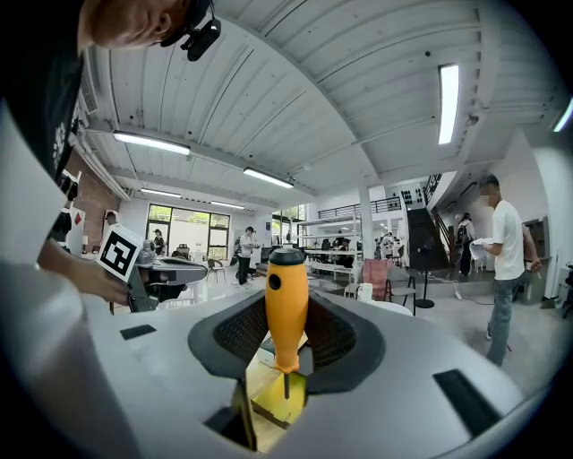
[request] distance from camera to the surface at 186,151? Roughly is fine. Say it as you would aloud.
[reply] one hundred sixty-five centimetres
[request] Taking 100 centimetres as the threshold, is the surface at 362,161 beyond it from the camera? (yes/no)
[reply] yes
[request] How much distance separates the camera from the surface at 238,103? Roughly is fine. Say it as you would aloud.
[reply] one hundred thirty-four centimetres
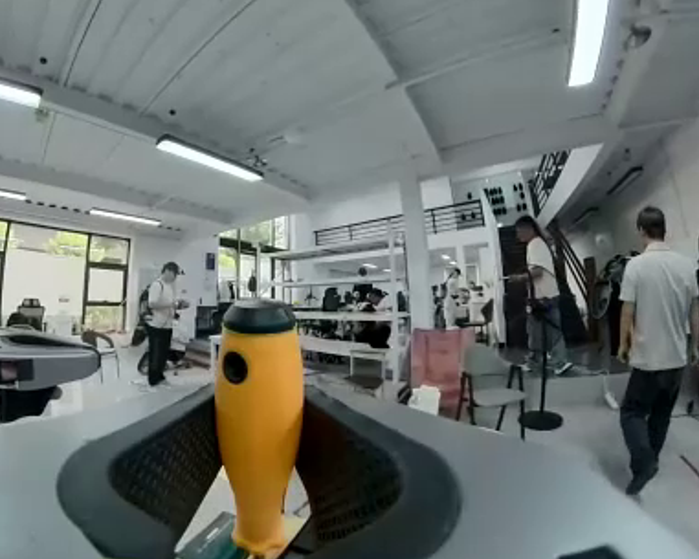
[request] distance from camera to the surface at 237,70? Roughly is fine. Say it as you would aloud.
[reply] one hundred sixty-three centimetres
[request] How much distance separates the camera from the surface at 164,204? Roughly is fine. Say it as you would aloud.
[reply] three hundred eighty-three centimetres
